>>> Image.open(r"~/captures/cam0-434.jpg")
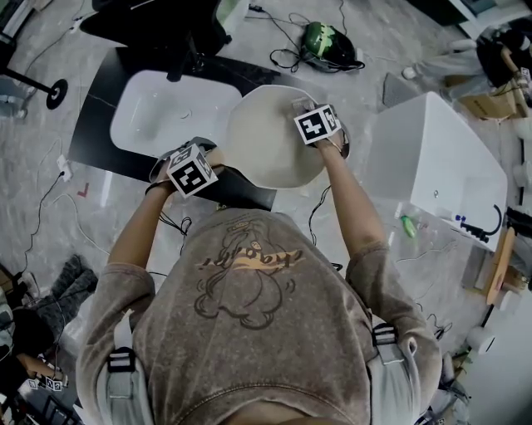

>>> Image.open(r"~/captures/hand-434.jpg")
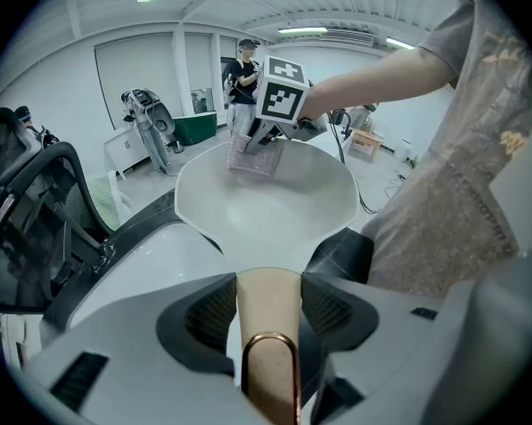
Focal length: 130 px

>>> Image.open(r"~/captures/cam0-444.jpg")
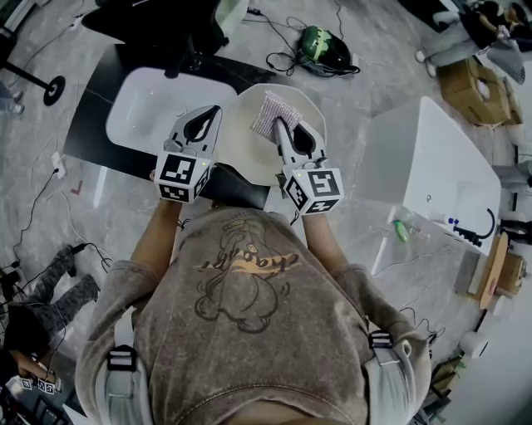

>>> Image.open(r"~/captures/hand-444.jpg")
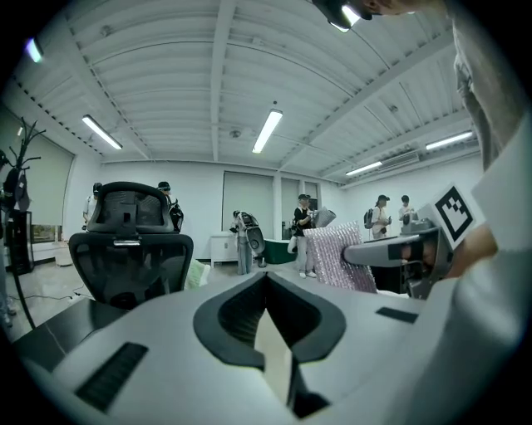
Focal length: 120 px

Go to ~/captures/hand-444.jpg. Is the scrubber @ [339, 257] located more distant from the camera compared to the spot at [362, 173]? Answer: No.
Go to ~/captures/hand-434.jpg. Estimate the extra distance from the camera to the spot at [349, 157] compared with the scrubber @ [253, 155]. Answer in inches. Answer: Approx. 74.5 inches.
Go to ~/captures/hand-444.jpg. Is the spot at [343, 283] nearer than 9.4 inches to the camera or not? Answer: Yes.
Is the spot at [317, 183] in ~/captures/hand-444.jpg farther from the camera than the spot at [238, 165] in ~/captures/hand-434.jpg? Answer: Yes.
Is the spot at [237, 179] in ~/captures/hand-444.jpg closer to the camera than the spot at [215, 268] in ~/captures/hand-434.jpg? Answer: No.
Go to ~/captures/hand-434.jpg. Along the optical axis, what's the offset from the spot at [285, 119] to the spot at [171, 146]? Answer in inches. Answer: Approx. 84.2 inches.
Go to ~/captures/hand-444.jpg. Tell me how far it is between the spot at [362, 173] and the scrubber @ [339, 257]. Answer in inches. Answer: Approx. 203.3 inches.
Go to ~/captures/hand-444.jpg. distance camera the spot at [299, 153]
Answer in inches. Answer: Approx. 108.1 inches.
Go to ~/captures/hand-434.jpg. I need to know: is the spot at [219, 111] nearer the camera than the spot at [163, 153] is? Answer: No.
